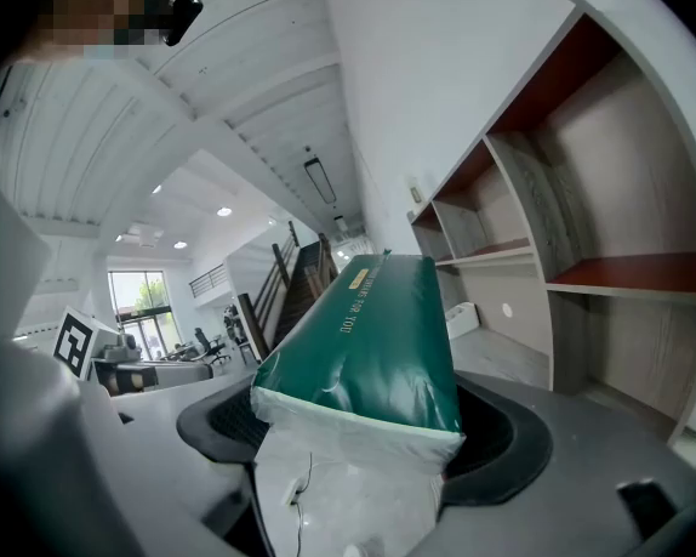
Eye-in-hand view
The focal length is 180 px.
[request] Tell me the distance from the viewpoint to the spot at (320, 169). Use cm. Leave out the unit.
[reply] 211.9
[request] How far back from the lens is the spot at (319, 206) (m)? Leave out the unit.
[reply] 3.959
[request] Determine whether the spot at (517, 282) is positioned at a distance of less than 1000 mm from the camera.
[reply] yes
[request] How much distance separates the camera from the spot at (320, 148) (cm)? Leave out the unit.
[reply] 220.5
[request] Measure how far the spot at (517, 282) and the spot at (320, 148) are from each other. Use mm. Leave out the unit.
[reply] 2686
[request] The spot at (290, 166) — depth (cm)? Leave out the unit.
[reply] 235.1
